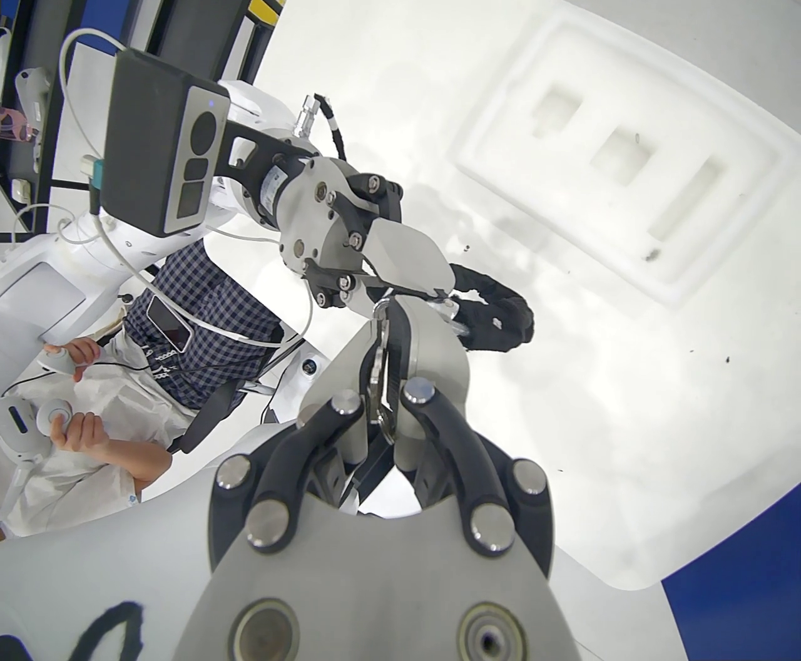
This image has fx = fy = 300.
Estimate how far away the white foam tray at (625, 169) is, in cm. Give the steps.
True size ≈ 21.8 cm
Edges: (568, 239), (685, 62)
Apparent size = √((685 - 568)² + (239 - 62)²) = 212 px
Distance = focal length × true size / apparent size = 300 × 21.8 / 212 = 30.8 cm
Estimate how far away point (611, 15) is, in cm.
30.2
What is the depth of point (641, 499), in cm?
39.6
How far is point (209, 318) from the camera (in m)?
0.702
